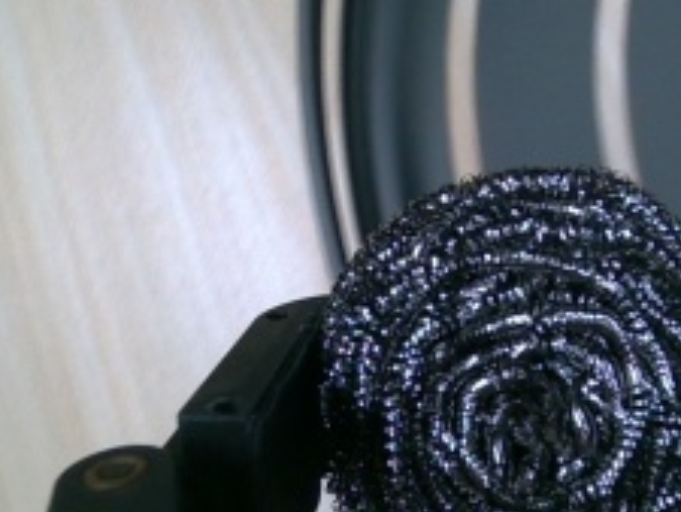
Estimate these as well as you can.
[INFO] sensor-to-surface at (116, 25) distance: 8 in
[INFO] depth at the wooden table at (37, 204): 8 in
